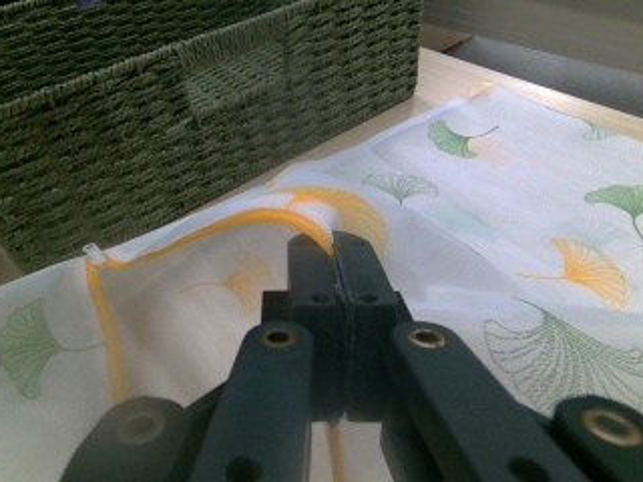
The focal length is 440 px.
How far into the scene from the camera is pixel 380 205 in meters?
0.321

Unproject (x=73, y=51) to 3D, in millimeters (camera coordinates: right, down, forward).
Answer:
(-264, -202, 442)

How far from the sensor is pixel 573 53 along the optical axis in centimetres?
126.1

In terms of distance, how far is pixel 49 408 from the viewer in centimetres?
21.6

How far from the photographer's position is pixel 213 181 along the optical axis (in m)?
0.339

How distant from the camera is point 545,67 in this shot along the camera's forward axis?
4.361ft

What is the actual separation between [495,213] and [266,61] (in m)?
0.203

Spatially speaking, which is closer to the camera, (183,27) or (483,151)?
(483,151)

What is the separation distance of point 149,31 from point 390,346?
20.64 inches

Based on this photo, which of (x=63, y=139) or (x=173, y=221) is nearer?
(x=63, y=139)

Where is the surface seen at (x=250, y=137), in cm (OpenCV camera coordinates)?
(-5.7, -8.1, 34.1)

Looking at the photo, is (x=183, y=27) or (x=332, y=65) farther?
(x=183, y=27)

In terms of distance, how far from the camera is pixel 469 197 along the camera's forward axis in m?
0.328

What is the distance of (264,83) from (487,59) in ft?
4.389

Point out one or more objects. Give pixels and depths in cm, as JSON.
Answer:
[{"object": "basket", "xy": [161, 99], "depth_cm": 28.1}]

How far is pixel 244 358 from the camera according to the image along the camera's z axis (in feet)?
0.216

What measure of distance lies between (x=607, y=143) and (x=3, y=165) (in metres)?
0.428

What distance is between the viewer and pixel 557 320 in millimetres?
240
